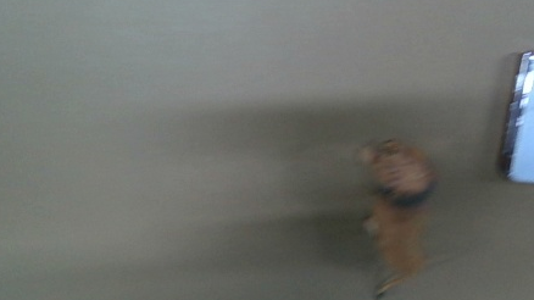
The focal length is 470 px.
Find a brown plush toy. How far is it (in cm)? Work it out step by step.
Position in the image: (405, 176)
Endpoints: (365, 220), (426, 216)
Size in pixels = sqrt((426 - 365)**2 + (220 - 216)**2) = 61 px
Physical size ~ 4.3 cm
Depth = focal length * physical size / size in pixels = 470 * 4.3 / 61 = 33.1 cm
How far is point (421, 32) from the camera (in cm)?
30.3
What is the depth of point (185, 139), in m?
0.304
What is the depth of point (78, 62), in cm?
28.5
